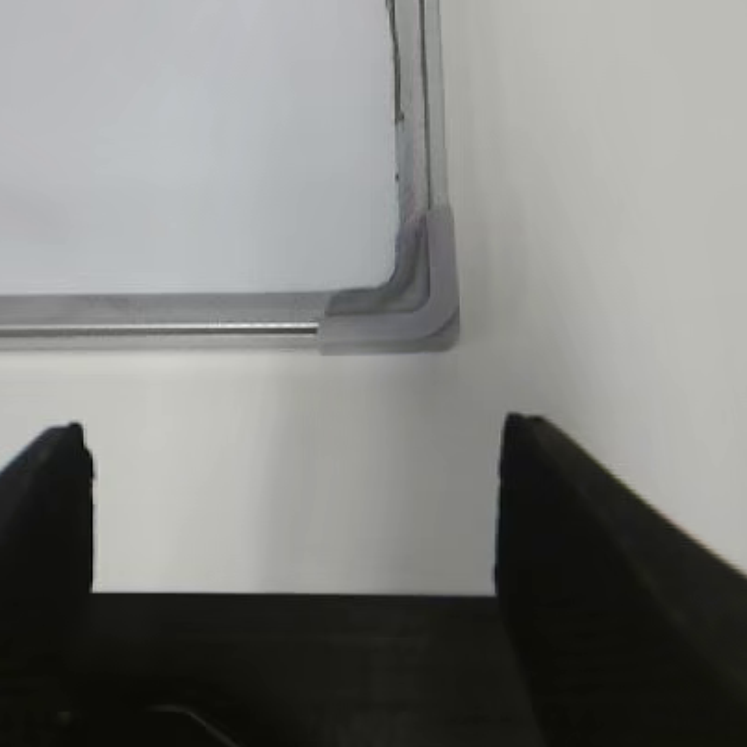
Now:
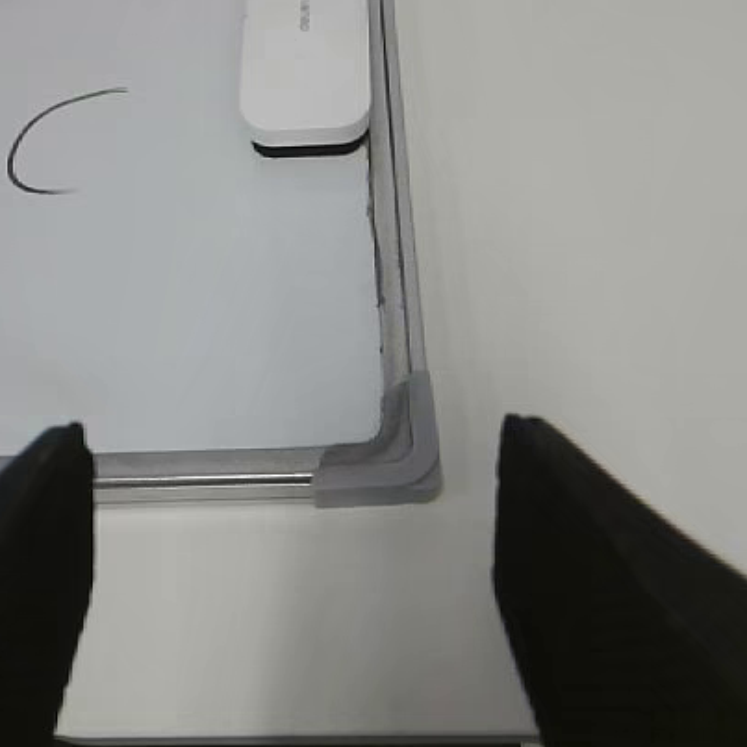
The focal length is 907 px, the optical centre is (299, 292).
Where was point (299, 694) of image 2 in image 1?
[301, 551]
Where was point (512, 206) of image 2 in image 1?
out of view
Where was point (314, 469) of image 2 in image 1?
[319, 318]
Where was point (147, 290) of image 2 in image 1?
[127, 98]
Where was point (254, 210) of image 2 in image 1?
out of view
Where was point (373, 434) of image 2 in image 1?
[386, 277]
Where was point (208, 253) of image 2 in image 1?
[197, 52]
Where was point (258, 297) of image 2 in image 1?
[256, 110]
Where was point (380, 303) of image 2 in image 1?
[398, 119]
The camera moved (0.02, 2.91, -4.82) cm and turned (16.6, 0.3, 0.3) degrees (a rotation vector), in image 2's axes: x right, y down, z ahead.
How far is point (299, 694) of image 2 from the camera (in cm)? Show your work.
In image 1: (301, 551)
Lens distortion: small
Without the rotation = (301, 551) rotated by (-16.6, -0.3, -0.3) degrees = (298, 871)
Disparity in y = 871 - 694 = 177 px
Pixels from centre = 871 - 292 = 579 px
Depth = (focal length * move down - pixels from centre * move ahead) / disparity = (907 * 2.91 - 579 * (-4.82)) / 177 = (2639.37 - (-2790.78)) / 177 = 5430.15 / 177 = 30.7 cm
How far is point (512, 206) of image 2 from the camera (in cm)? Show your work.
In image 1: out of view, so can't triangulate
Depth ~ 41.2 cm
